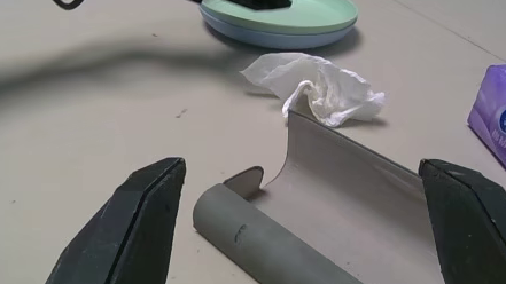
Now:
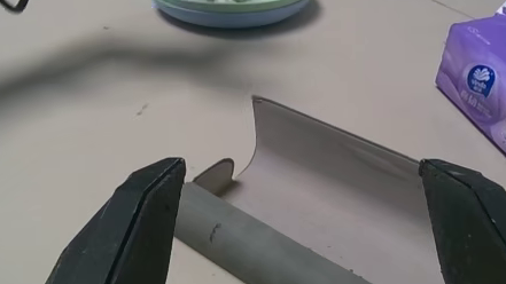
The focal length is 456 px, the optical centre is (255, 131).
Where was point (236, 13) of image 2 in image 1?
[279, 34]
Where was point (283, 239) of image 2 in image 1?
[305, 247]
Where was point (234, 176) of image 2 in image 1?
[262, 185]
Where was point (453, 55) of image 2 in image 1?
[488, 96]
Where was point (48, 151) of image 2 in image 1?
[90, 141]
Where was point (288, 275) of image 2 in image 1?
[305, 282]
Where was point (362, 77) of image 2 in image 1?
[394, 107]
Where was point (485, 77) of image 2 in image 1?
out of view
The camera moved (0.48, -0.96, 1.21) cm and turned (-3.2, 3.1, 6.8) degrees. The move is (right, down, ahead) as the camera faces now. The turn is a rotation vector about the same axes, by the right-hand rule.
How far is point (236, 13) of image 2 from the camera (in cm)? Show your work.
Same point in image 1: (279, 34)
Lens distortion: small
Corrected for the turn = (279, 34) rotated by (3.2, -3.1, -6.8) degrees = (241, 6)
Shift in y = 6 - 13 = -7 px, too small to triangulate
Depth by eye ~ 44.9 cm
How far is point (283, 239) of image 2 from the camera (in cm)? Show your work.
Same point in image 1: (305, 247)
Lens distortion: small
Corrected for the turn = (305, 247) rotated by (3.2, -3.1, -6.8) degrees = (291, 215)
Shift in y = 215 - 239 = -24 px
Pixels from centre = 215 - 131 = 84 px
Depth = (focal length * move down - pixels from centre * move ahead) / shift = (456 * (-0.96) - 84 * 1.21) / (-24) = (-437.76 - 101.64) / (-24) = -539.4 / (-24) = 22.5 cm
